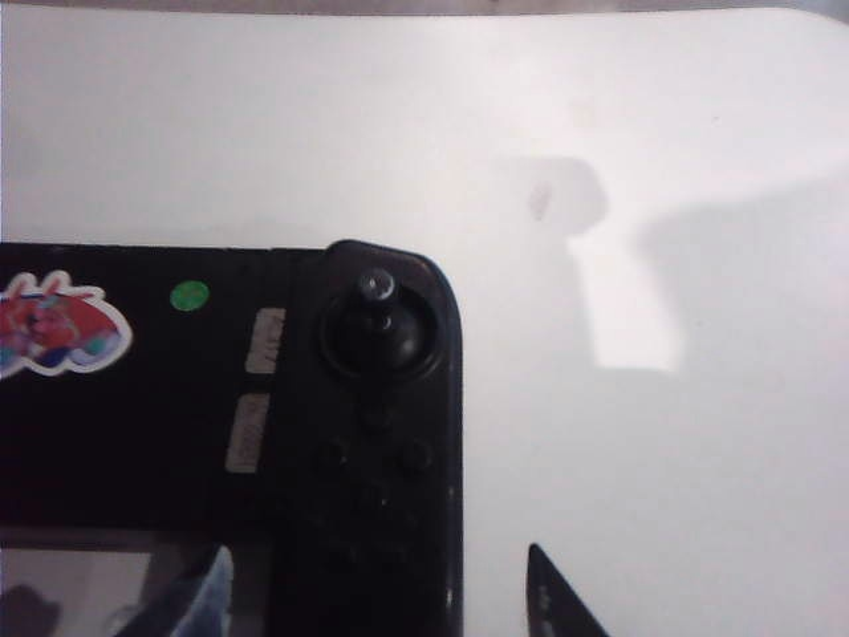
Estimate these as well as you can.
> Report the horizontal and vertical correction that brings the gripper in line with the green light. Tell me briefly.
About 5.9 cm left and 0.1 cm up.
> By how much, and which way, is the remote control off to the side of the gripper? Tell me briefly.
It's 4.8 cm left.
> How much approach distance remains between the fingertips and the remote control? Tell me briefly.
5.5 cm more.
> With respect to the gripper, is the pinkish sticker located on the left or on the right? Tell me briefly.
left
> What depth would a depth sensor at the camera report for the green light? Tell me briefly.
The depth is 16.5 cm.
